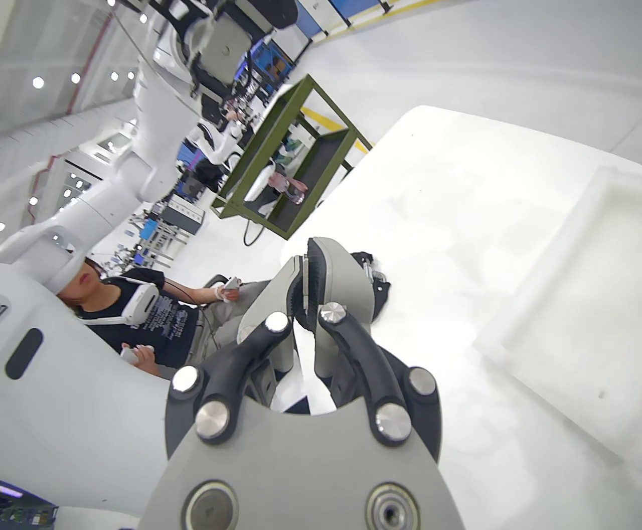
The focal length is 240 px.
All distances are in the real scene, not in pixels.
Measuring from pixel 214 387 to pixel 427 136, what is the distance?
622mm

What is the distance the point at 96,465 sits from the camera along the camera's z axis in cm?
28.2

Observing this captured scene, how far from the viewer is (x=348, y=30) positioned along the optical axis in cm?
341.8

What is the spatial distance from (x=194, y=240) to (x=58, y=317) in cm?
450.4

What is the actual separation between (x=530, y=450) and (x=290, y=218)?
1140 millimetres

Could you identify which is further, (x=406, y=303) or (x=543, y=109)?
(x=543, y=109)

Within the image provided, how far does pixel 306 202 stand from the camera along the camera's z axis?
1.116m

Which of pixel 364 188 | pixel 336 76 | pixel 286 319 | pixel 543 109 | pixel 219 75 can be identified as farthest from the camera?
pixel 336 76

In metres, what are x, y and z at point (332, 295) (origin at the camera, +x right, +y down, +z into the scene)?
(0.009, 0.018, 0.103)

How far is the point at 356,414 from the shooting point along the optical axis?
0.060 metres

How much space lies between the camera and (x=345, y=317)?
8.6cm

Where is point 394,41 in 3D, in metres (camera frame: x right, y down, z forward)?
(0.796, -2.030, 2.184)

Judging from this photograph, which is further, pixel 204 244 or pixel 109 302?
pixel 204 244

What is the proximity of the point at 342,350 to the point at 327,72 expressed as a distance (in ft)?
13.121

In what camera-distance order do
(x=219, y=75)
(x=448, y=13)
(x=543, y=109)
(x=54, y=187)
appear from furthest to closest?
1. (x=54, y=187)
2. (x=448, y=13)
3. (x=543, y=109)
4. (x=219, y=75)

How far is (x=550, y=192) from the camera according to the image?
0.300 m

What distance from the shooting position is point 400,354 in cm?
36.5

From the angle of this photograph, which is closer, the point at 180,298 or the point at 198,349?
the point at 198,349

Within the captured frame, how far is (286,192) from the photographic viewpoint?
1.256 metres

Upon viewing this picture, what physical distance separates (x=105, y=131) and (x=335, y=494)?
6.390 m

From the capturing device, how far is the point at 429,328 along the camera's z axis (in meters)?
0.352

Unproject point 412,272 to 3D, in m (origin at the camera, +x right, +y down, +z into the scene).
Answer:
(0.175, 0.034, 0.416)

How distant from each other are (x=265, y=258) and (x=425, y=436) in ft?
6.990
